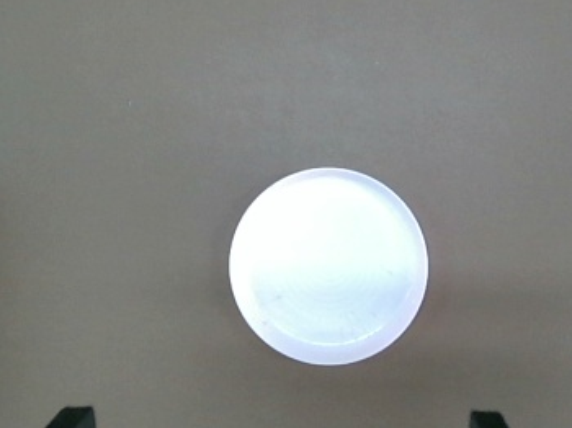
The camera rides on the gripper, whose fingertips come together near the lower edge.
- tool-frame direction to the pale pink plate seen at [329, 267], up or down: down
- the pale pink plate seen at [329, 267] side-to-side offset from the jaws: 0.5 in right
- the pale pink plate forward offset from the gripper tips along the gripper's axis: 17.0 in
